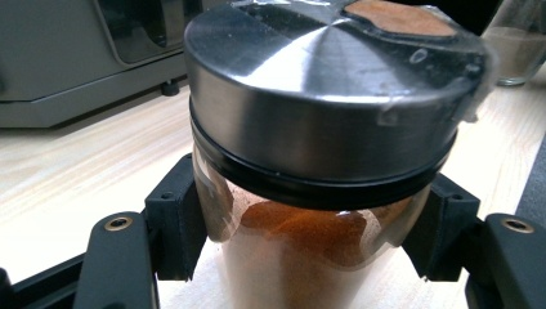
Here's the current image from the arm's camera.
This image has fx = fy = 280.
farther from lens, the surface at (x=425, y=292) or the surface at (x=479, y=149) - the surface at (x=479, y=149)
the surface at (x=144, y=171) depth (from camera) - 18.0cm
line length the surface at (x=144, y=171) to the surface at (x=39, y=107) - 7.6cm
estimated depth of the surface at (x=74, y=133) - 20.5cm
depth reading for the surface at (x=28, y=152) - 18.8cm
